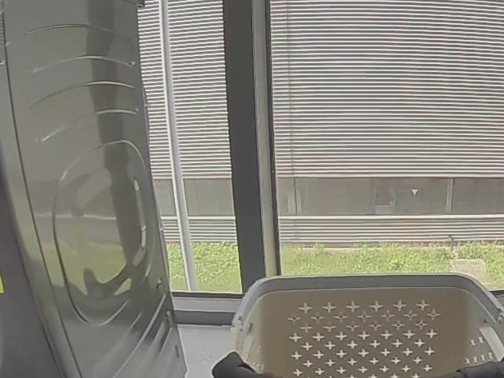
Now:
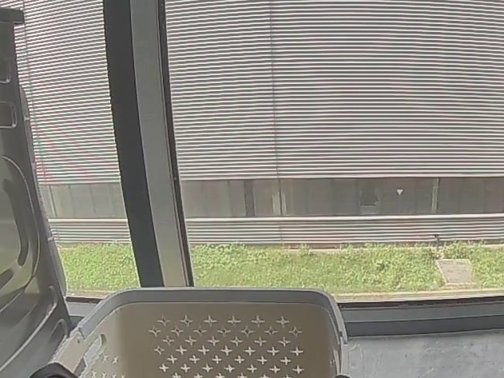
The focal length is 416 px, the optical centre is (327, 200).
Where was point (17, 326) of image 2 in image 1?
[134, 322]
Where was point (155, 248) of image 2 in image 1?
[260, 240]
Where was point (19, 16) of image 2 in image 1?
out of view
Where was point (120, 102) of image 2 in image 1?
[235, 93]
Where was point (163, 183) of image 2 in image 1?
[266, 175]
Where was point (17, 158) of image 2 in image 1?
[138, 145]
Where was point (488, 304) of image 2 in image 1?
out of view
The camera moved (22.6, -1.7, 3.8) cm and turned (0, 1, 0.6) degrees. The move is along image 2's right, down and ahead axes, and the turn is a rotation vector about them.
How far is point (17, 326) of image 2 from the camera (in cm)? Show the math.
Same point in image 1: (134, 322)
Lens distortion: too large to triangulate
Depth ≈ 64.8 cm
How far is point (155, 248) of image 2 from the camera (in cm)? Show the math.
Same point in image 1: (260, 240)
Lens distortion: too large to triangulate
Depth ≈ 92.4 cm
